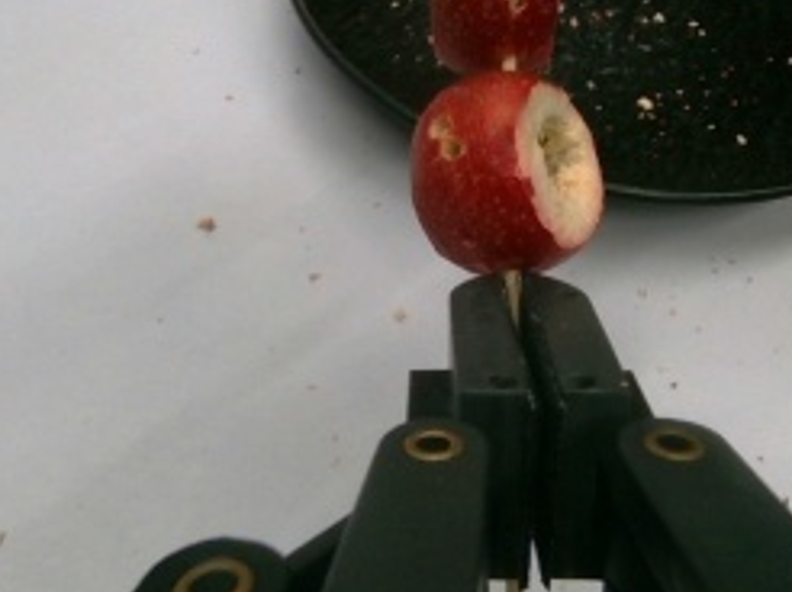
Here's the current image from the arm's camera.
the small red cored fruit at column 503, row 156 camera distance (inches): 3.2
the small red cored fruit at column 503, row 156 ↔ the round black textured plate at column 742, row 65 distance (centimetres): 17.6
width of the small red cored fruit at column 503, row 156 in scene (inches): 0.9
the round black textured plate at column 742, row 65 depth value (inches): 8.8
